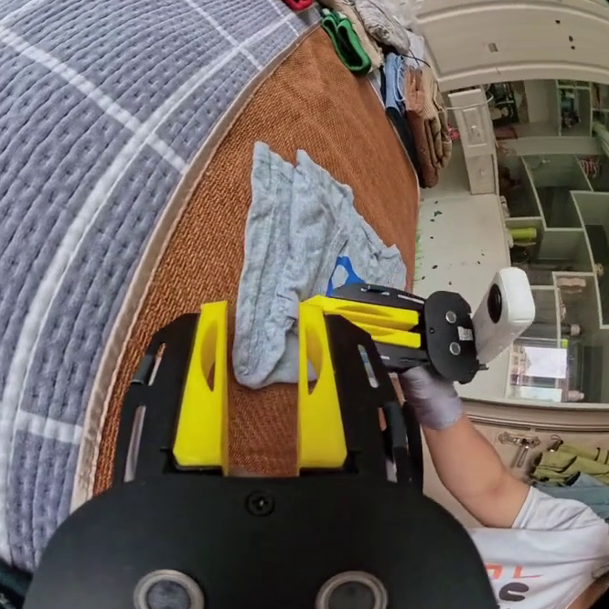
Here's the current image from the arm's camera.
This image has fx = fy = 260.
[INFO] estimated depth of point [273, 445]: 16 inches.
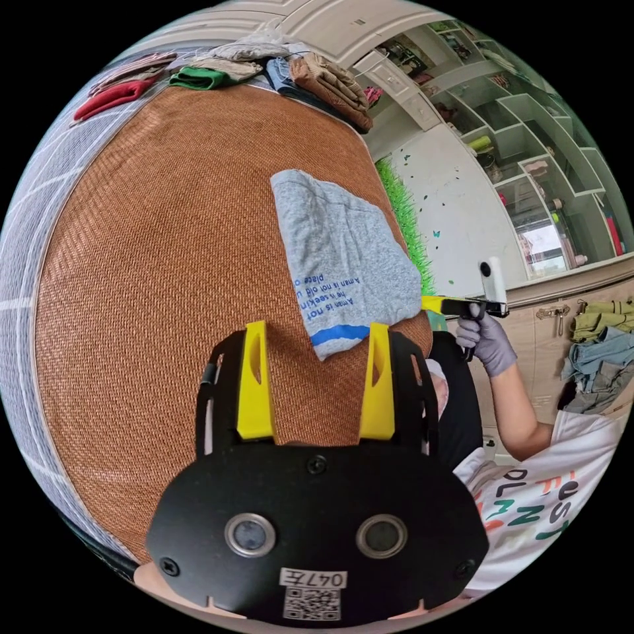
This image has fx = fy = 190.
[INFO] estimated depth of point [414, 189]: 76 inches.
